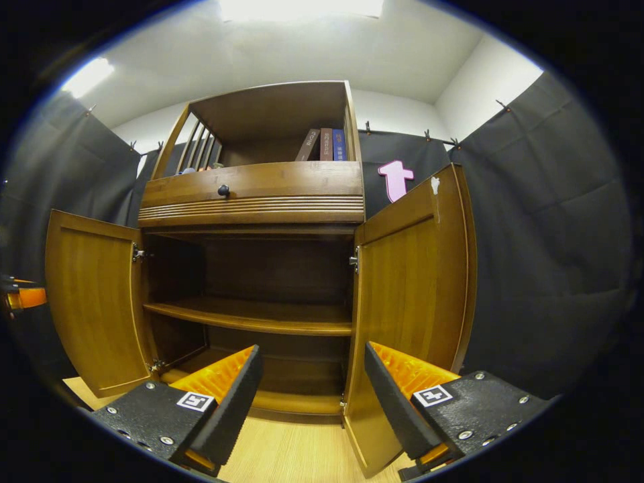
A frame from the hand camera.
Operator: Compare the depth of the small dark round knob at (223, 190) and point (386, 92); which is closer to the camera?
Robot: The small dark round knob at (223, 190).
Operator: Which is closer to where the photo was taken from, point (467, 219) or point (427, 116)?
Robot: Point (467, 219).
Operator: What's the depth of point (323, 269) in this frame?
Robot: 824 millimetres.
